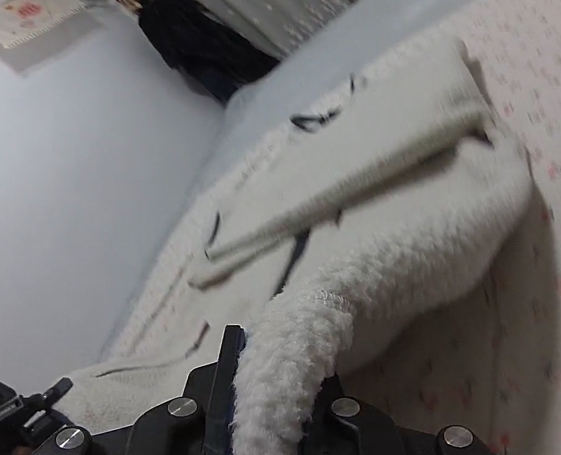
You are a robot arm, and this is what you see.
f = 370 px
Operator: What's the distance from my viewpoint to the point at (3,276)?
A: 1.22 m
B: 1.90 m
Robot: A
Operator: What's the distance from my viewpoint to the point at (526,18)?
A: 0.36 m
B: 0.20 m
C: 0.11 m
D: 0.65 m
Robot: A
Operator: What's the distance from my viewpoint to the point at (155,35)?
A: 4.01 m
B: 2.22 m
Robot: B
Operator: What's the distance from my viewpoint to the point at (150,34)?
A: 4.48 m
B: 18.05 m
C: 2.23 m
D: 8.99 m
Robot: C
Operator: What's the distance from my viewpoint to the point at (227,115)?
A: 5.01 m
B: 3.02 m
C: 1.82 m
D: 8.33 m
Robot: C
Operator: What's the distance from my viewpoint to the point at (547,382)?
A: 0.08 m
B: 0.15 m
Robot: B
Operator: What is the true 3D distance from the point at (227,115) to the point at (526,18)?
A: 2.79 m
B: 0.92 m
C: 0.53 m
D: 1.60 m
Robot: D
